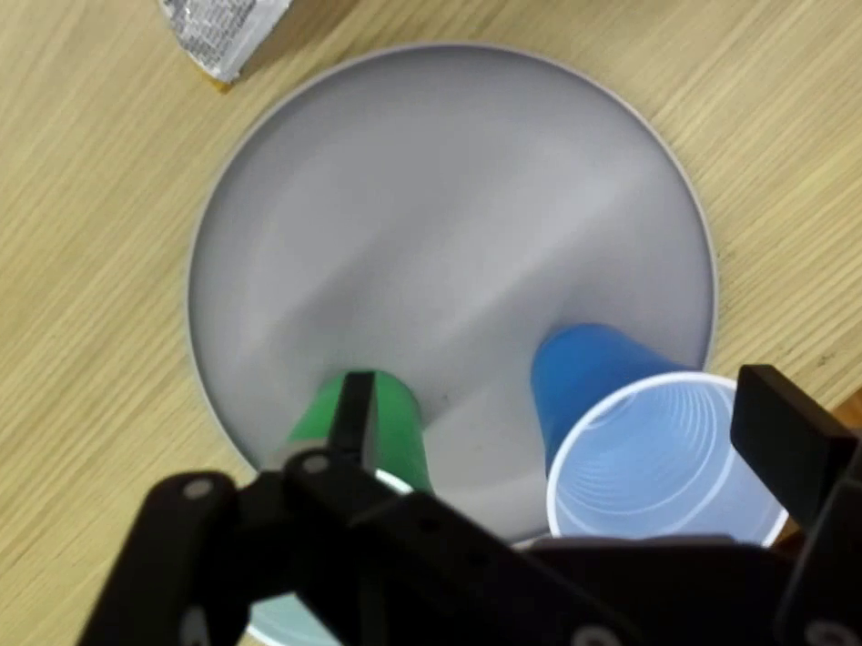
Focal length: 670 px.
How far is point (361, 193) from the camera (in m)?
0.322
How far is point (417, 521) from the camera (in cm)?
9.3
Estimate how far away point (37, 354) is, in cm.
35.2
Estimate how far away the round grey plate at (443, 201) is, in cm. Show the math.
Actual size ≈ 26.2 cm
Edge pixels: (206, 209), (709, 351)
Size in the image = sqrt((709 - 206)^2 + (351 - 209)^2) = 523 px
Depth = focal length * actual size / size in the image = 670 * 26.2 / 523 = 33.6 cm
